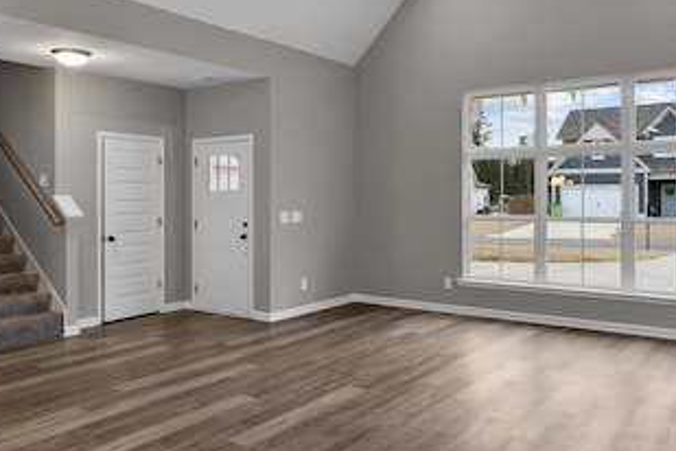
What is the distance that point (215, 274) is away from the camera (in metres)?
7.32

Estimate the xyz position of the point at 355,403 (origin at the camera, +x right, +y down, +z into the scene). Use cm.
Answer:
(12, 116, 412)

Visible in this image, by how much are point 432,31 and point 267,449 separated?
17.4 feet

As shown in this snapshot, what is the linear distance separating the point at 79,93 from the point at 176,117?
1.22 m

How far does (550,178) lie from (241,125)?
3396 mm

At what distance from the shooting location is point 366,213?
780cm

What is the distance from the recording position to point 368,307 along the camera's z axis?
7.49 m

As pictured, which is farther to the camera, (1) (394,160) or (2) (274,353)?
(1) (394,160)

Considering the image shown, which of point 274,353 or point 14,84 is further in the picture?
point 14,84

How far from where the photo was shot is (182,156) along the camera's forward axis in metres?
7.56

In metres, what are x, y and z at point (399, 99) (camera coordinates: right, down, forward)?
(0.74, -1.51, 7.44)

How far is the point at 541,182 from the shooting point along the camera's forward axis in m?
6.57

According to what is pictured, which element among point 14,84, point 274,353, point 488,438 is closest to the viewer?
point 488,438

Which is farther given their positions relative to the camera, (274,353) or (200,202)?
(200,202)

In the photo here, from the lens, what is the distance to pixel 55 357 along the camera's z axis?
17.5ft

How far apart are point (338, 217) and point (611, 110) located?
3285 millimetres

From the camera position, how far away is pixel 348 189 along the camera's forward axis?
7.80m

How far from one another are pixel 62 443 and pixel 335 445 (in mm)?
1500

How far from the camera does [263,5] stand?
6032 mm

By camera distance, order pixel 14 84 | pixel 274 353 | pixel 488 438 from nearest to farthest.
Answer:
pixel 488 438
pixel 274 353
pixel 14 84

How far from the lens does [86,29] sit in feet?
16.2

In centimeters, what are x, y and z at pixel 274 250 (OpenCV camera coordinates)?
(-68, 27, 681)

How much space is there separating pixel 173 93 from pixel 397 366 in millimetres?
4367
